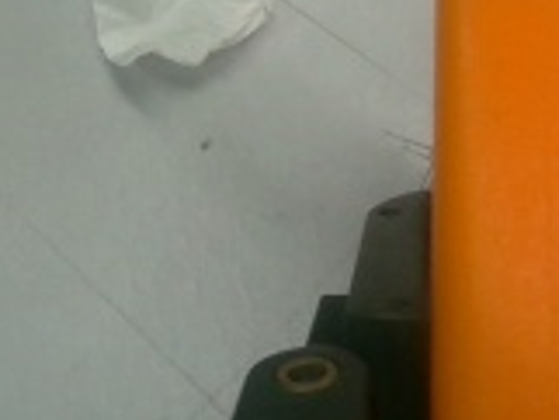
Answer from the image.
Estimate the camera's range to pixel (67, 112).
223 mm from the camera.
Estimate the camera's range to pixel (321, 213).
194 mm from the camera.
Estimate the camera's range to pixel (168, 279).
196 mm from the camera.
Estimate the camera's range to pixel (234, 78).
216 mm from the camera.
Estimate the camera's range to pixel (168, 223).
202 mm from the camera.
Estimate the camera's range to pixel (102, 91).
223 mm from the camera.
